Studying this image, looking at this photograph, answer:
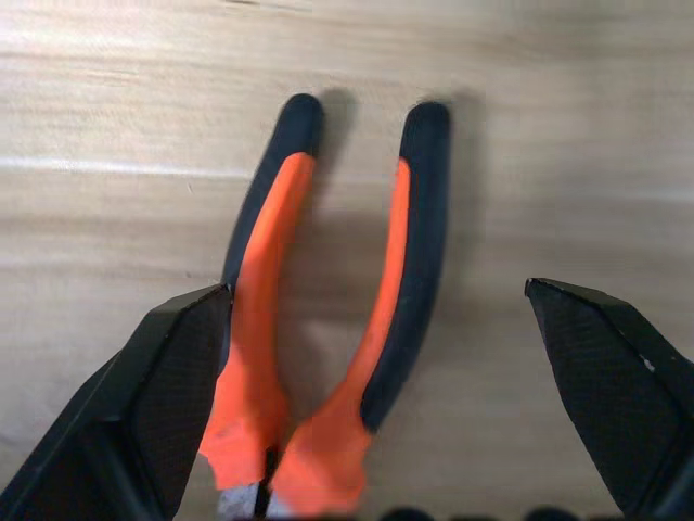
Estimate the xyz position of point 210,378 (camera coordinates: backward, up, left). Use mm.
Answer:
(-86, -24, 27)

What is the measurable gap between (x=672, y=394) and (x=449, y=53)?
11.5 cm

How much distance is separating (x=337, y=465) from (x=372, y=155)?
0.087 meters

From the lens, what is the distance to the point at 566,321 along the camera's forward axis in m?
0.087

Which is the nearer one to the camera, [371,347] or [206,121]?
[371,347]

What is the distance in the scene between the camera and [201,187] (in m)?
0.128

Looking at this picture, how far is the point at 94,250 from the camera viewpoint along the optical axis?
0.124 m

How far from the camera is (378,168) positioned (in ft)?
0.426

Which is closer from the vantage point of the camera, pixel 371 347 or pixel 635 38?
pixel 371 347

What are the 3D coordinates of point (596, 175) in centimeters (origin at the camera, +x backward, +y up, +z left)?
(-13.2, 2.7, -8.1)

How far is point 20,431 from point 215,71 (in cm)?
12.0

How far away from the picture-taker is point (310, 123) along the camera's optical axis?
0.123 m

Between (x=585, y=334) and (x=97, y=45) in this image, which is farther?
(x=97, y=45)

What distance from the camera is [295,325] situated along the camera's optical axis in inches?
4.82

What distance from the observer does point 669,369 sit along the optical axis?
6.4 cm

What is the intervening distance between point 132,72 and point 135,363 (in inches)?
4.09

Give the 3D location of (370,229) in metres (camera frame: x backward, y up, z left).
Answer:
(-0.127, 0.009, -0.009)

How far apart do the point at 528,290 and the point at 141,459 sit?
8.8 centimetres

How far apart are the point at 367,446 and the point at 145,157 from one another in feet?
0.341

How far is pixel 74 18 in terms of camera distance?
0.430ft

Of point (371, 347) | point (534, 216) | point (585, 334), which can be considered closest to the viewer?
point (585, 334)

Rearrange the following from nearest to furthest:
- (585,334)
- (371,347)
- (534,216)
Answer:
(585,334)
(371,347)
(534,216)

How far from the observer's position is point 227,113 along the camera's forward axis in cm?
13.1
